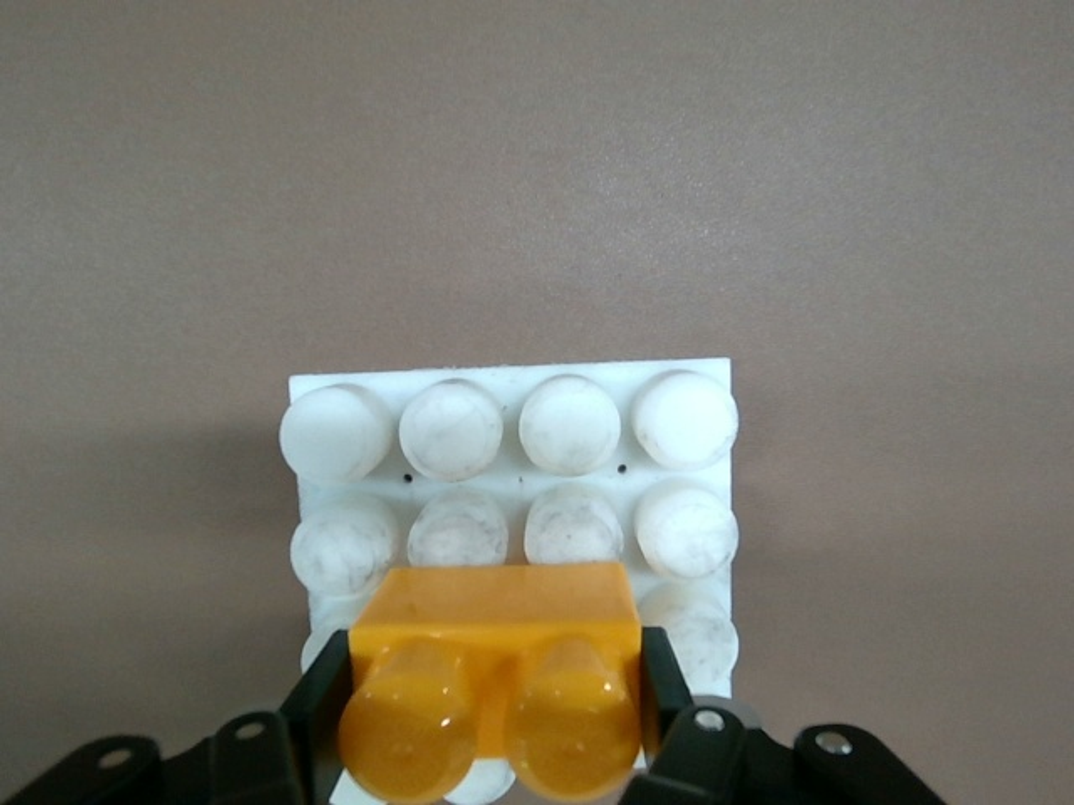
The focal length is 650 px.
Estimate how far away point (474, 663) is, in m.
0.133
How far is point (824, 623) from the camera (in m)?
0.204
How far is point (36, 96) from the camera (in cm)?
18.0
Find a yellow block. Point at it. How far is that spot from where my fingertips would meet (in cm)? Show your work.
Where the fingertips would meet: at (501, 655), depth ≈ 16.4 cm
Yellow block: at (509, 663), depth ≈ 13.3 cm
Ahead = object depth - fingertip depth = 13.3 - 16.4 = -3.1 cm
Right of the fingertips ≈ 0.4 cm
Down from the fingertips ≈ -1.0 cm
Total distance = sqrt(ahead^2 + right^2 + down^2) = sqrt((-3.1)^2 + 0.4^2 + (-1.0)^2) = 3.3 cm
